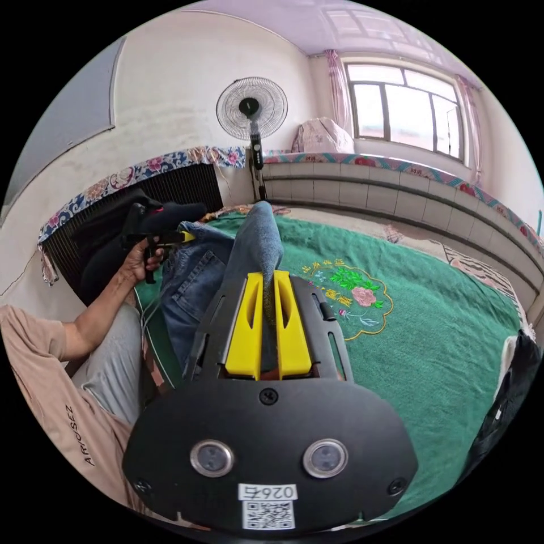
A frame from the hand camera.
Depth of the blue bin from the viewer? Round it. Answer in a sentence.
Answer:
I can't spot any blue bin.
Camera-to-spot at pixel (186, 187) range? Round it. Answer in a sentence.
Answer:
The camera is separated from the spot at pixel (186, 187) by 52 in.
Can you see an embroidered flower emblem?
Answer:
Yes
